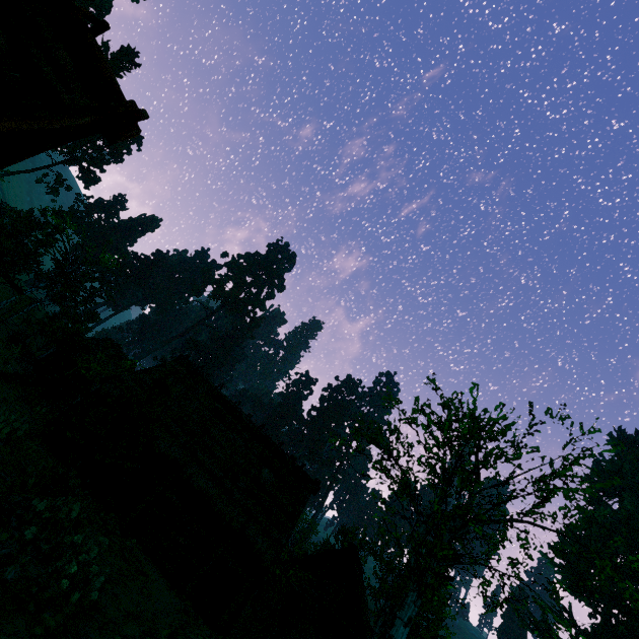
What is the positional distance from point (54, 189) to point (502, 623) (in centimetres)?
13448

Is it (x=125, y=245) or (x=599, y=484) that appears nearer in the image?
(x=599, y=484)

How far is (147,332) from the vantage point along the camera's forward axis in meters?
77.4

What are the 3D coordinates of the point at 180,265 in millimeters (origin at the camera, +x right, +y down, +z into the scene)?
(-33961, -13084, 78716)

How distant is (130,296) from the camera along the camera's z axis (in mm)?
74754

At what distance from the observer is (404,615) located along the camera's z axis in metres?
13.5

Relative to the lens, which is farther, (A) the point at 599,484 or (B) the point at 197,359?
(B) the point at 197,359

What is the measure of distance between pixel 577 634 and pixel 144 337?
345 ft

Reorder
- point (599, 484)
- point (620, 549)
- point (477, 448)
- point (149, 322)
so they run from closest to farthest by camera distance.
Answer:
point (599, 484) < point (477, 448) < point (620, 549) < point (149, 322)

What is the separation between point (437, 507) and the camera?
14.7m

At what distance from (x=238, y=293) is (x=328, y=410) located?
33783 millimetres

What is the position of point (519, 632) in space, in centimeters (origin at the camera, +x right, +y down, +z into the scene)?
(4734, 7415, 7714)

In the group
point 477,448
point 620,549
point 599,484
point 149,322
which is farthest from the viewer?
point 149,322

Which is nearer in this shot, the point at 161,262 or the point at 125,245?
the point at 161,262

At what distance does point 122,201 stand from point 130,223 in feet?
20.3

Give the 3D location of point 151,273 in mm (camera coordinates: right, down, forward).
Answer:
(-35941, -9773, 69214)

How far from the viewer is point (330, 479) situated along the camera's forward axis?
73.5 meters

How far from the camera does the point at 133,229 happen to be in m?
74.7

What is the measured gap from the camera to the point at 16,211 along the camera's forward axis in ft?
134

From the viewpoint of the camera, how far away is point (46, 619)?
311 inches

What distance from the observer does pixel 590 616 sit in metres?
51.9

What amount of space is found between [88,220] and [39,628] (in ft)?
243

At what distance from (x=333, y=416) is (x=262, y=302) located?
31904mm
